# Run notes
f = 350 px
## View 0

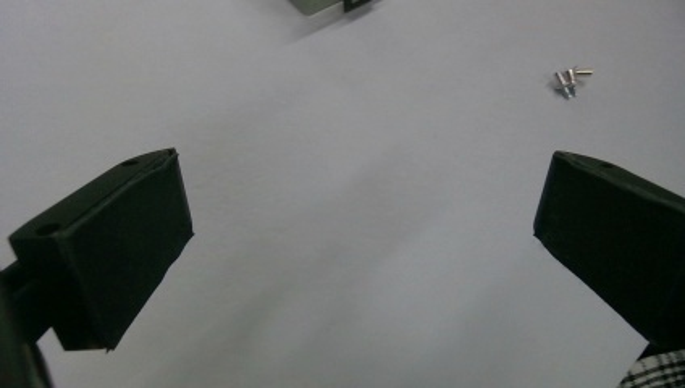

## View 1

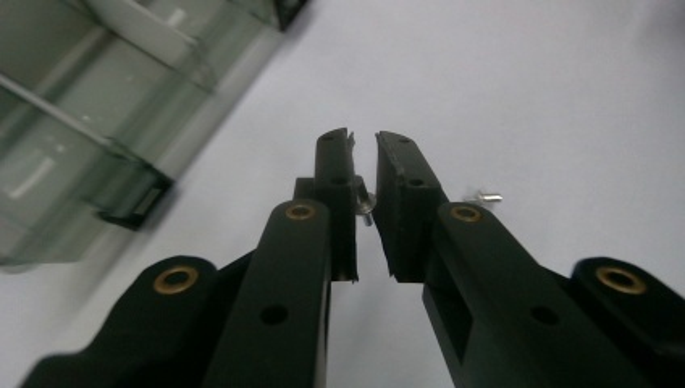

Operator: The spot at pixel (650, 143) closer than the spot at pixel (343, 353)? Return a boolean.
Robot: False
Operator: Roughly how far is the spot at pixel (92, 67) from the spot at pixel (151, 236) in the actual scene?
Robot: 0.086 metres.
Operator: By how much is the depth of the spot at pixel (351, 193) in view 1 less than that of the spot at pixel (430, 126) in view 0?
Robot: 0.119 metres.
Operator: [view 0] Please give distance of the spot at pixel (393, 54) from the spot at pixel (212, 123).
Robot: 0.123 metres.
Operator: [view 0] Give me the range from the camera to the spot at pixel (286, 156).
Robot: 0.190 metres.
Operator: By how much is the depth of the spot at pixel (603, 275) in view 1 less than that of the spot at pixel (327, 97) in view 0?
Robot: 0.144 metres.
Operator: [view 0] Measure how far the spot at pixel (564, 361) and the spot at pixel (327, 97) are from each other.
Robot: 0.181 metres.
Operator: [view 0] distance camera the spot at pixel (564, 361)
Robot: 0.161 metres.
